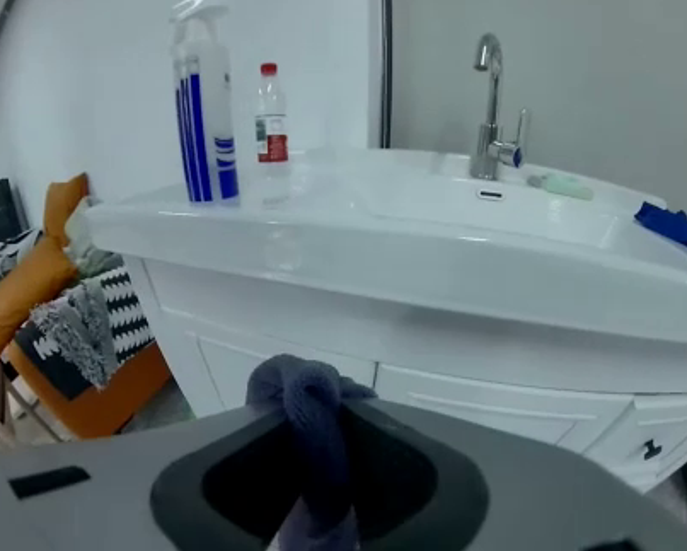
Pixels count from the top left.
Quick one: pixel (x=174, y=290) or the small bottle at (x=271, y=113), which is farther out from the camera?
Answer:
Seen from the camera, of the small bottle at (x=271, y=113) and pixel (x=174, y=290) the further one is the small bottle at (x=271, y=113).
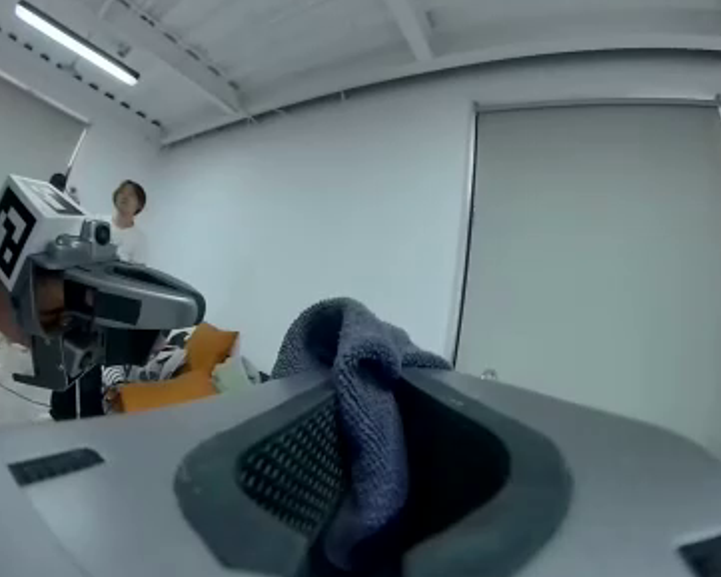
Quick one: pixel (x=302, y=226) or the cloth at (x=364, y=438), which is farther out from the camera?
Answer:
Seen from the camera, of the cloth at (x=364, y=438) and pixel (x=302, y=226) the further one is pixel (x=302, y=226).
